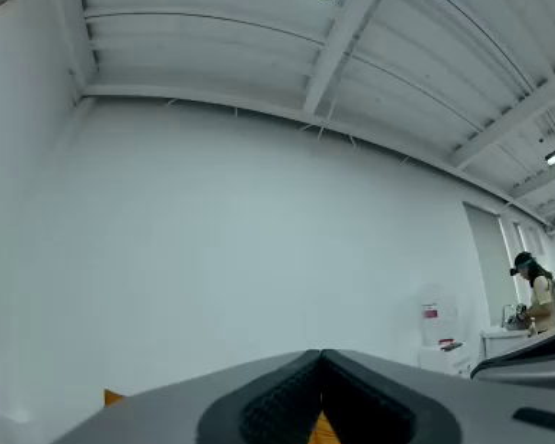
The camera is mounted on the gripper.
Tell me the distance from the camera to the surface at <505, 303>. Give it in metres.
1.6 m
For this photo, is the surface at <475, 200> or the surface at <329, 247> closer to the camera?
the surface at <329, 247>
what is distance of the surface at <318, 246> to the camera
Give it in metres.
1.4 m
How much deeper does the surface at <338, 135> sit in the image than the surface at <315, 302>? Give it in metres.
0.7 m
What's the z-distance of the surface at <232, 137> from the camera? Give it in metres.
1.6 m
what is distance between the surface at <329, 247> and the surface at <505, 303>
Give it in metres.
2.5 m
